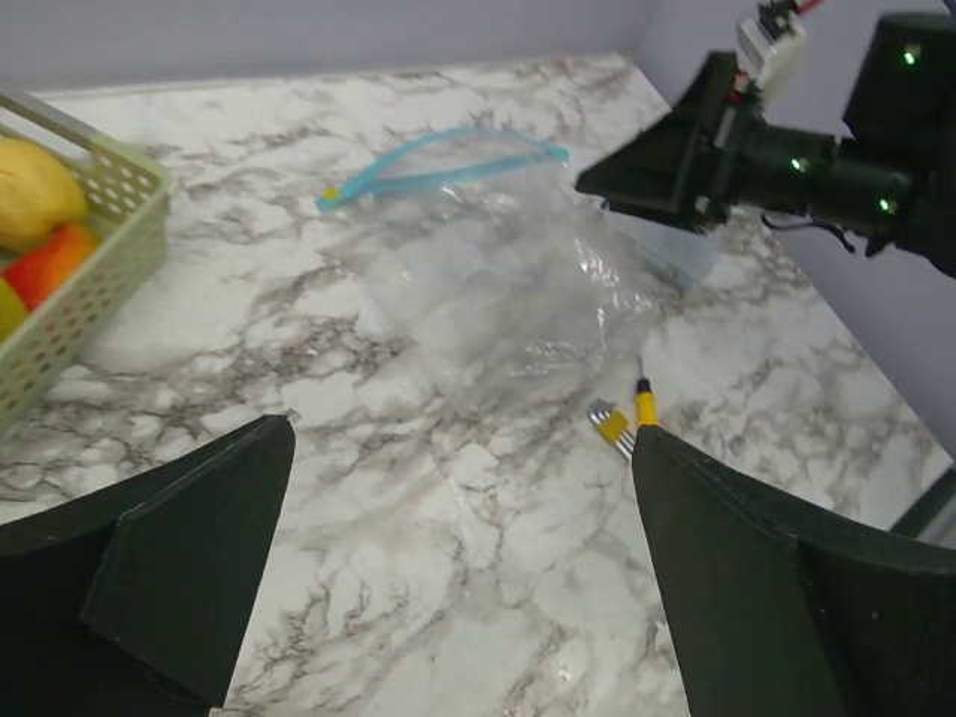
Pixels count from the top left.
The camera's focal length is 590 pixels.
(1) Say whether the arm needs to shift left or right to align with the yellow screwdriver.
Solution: Right
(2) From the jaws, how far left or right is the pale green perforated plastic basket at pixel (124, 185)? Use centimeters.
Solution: Left 25.5 centimetres
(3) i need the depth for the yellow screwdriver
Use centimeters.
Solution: 55.5 centimetres
